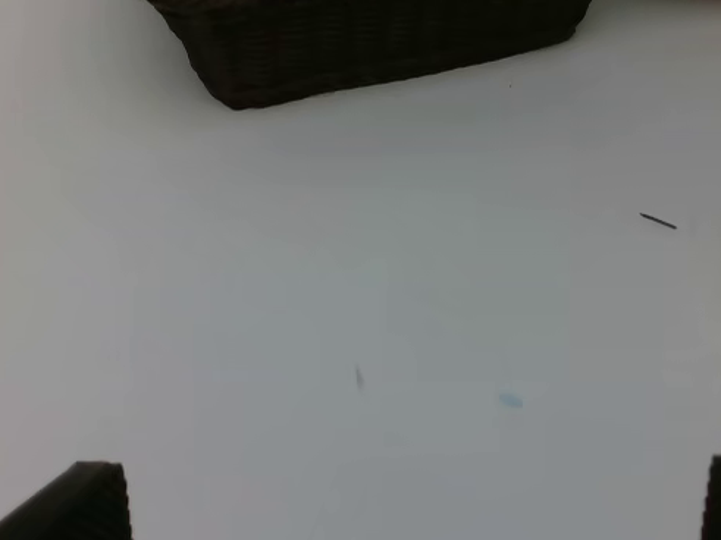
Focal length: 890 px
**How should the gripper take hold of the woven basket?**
Grip it gently by its rim and keep it level so nothing inside spills.

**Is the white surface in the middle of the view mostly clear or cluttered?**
Mostly clear

**Tell me the distance from the viewpoint to the dark basket at pixel (369,15). No need to be exact. Write numbers in words.**
forty-nine centimetres

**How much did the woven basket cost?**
Can't tell from the photo

